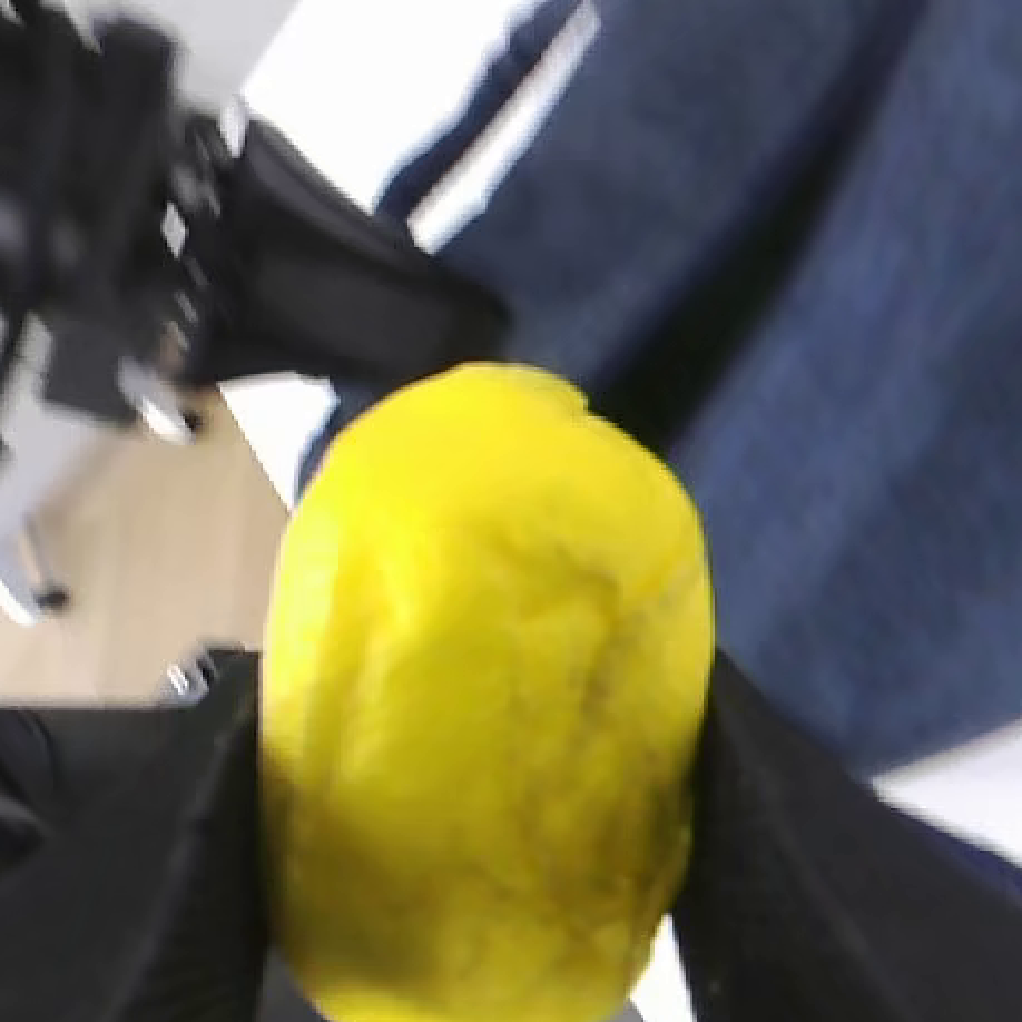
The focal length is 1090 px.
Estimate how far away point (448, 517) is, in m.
0.098
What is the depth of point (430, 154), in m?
0.342
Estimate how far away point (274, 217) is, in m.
0.247
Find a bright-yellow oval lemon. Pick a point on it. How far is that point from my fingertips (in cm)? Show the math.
Where the fingertips would meet: at (475, 723), depth ≈ 12.1 cm
Bright-yellow oval lemon: at (482, 702), depth ≈ 9.9 cm
Forward = object depth - fingertip depth = 9.9 - 12.1 = -2.2 cm
Right of the fingertips ≈ 0.1 cm
Down from the fingertips ≈ -0.7 cm
Straight-line distance = √(forward² + right² + down²) = √((-2.2)² + 0.1² + (-0.7)²) = 2.3 cm
